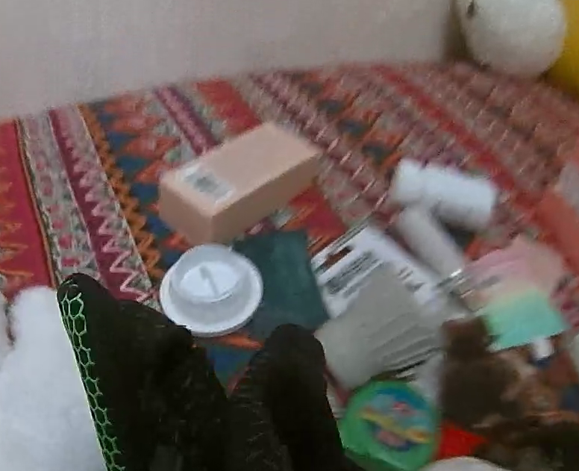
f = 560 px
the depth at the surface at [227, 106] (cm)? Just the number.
50.7
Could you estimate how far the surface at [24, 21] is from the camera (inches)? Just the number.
18.3
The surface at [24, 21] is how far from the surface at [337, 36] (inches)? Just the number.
14.4
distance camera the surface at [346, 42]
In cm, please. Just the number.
67.1
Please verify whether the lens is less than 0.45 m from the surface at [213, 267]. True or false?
true
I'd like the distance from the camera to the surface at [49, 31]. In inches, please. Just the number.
19.1
